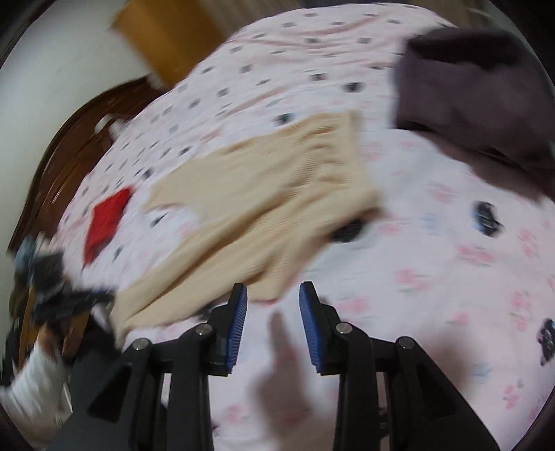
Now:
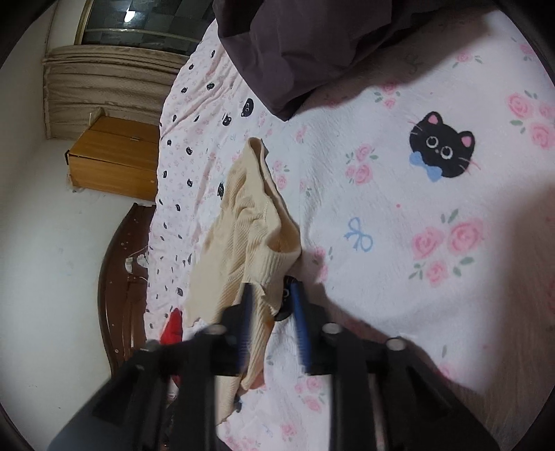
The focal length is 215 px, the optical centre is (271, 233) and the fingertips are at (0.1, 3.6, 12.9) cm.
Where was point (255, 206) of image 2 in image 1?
[340, 154]
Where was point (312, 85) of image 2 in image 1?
[440, 130]
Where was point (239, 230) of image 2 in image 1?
[309, 160]
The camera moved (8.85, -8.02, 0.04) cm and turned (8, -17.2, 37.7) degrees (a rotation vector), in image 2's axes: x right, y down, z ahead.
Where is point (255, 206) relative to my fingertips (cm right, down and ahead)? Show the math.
In image 1: (340, 154)
Lens distortion: small
With the camera's turn undone = (340, 154) rotated by (-8, 17.2, -37.7) degrees = (349, 131)
Disparity in x = 349 - 255 = 94 px
Pixels from centre = 349 - 271 = 78 px
Depth = (focal length * move right - pixels from centre * move ahead) / disparity = (215 * 8.85 - 78 * 0.04) / 94 = (1902.75 - 3.12) / 94 = 1899.63 / 94 = 20.2 cm
Right of the camera = (x - centre x) * depth / focal length = (255 - 271) * 20.2 / 215 = -1.5 cm
Down from the camera = (y - centre y) * depth / focal length = (206 - 233) * 20.2 / 215 = -2.5 cm
Offset = (right, down, depth) - fingertips = (-1.5, -2.5, 20.2) - (0.1, 3.6, 12.9) = (-1.6, -6.1, 7.3) cm
Between the fingers? no
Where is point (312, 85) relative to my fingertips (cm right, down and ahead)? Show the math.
In image 1: (440, 130)
Lens distortion: too large to triangulate
Depth by eye ≈ 11.1 cm
Right of the camera ≈ 2.6 cm
Down from the camera ≈ -9.5 cm
Offset = (right, down, depth) - fingertips = (2.6, -9.5, 11.1) - (0.1, 3.6, 12.9) = (2.5, -13.1, -1.8) cm
Between the fingers? no
